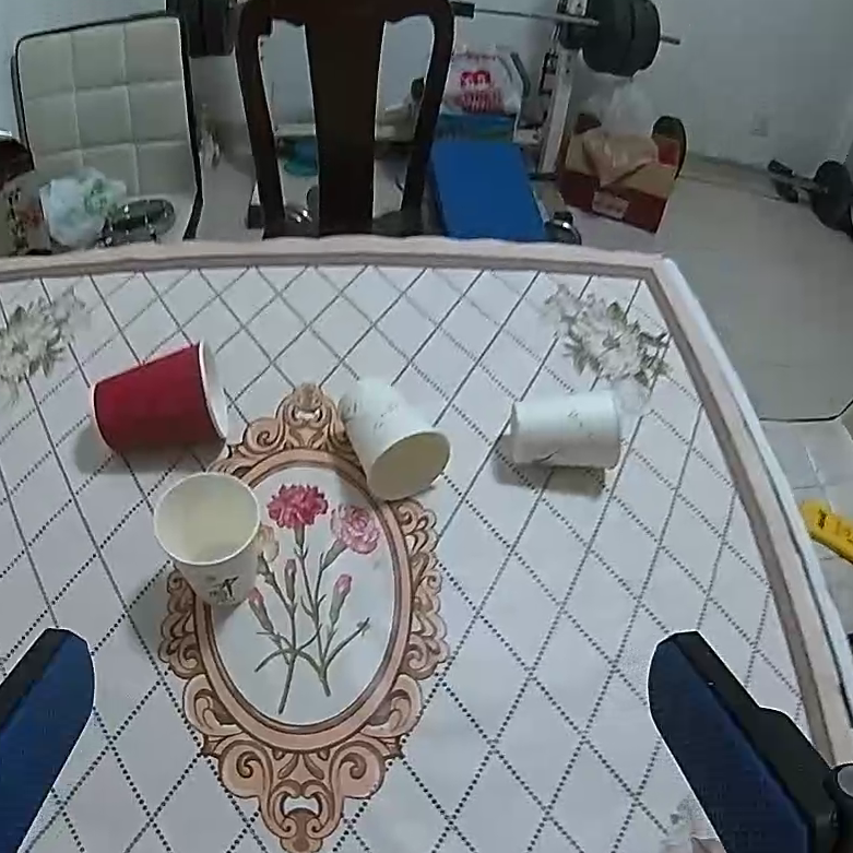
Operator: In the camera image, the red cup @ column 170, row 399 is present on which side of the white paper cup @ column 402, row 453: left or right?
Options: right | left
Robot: left
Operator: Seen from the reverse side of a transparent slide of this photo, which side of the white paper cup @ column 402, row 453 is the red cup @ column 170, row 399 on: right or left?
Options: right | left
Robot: right
